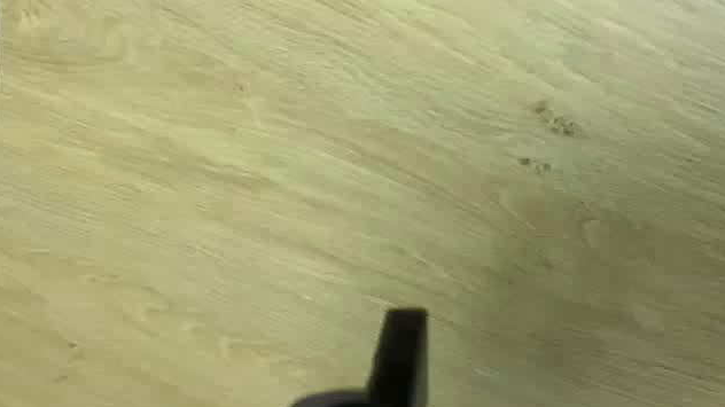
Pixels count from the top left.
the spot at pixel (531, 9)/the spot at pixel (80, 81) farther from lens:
The spot at pixel (80, 81)
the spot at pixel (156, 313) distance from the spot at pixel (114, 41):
173 millimetres
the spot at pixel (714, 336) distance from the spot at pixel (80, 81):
396 millimetres
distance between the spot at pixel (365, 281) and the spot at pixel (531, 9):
184 millimetres
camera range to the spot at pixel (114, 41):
520 millimetres
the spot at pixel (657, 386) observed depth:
451 millimetres
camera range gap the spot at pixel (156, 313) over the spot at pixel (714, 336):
139 millimetres
